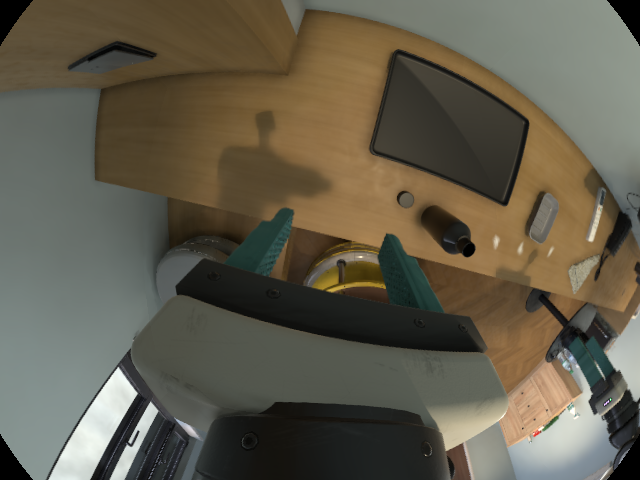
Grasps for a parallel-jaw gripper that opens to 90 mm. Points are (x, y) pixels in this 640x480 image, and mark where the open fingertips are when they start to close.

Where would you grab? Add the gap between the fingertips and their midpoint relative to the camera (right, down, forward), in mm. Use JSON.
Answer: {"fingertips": [[442, 261], [472, 217]], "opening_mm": 82, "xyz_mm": [211, 0, 301]}

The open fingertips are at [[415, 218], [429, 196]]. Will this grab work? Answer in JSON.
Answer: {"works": false, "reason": "misses"}

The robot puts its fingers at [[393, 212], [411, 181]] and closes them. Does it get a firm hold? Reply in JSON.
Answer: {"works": true}

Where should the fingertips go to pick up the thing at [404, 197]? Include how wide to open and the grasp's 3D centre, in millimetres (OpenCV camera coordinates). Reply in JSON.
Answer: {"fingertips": [[396, 208], [412, 188]], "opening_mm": 51, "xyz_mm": [157, -77, 396]}

